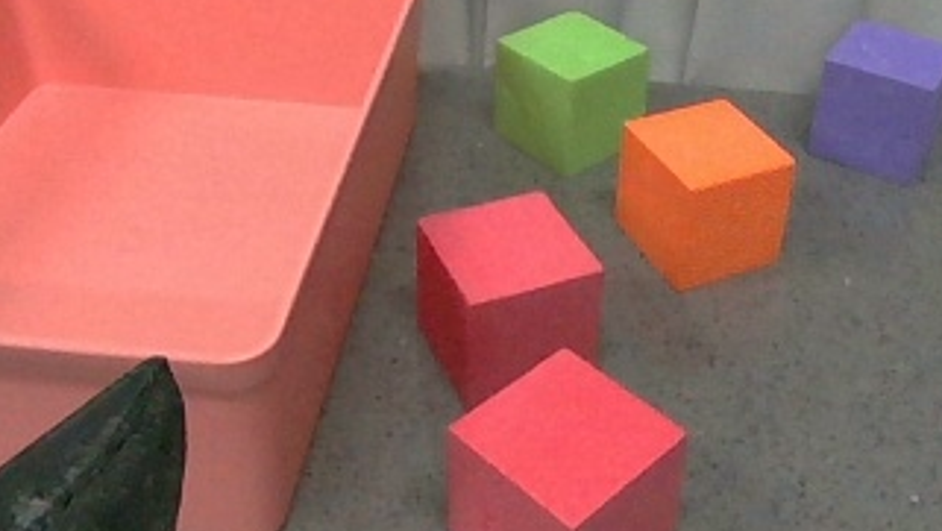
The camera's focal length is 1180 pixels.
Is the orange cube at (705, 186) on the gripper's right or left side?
right
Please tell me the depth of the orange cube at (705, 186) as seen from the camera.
around 0.526 m
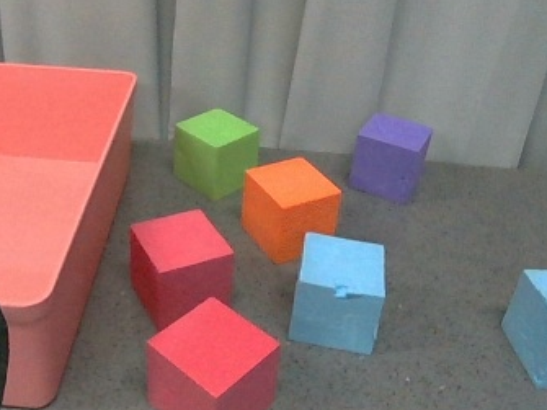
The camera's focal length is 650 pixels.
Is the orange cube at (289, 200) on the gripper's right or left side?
right
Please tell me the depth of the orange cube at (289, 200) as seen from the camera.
around 0.533 m
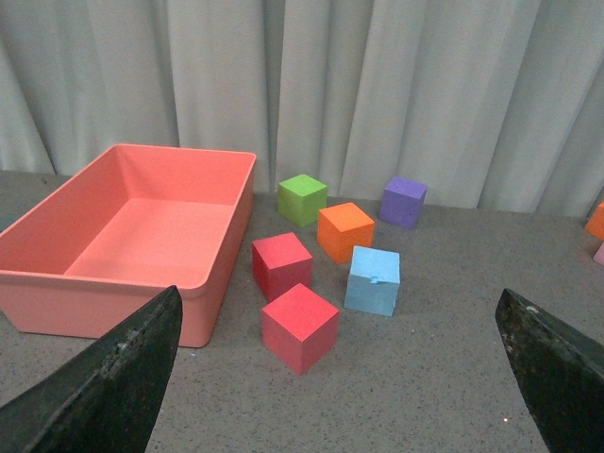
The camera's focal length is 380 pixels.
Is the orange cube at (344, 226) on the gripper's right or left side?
right
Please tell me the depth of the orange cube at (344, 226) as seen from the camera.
around 0.532 m
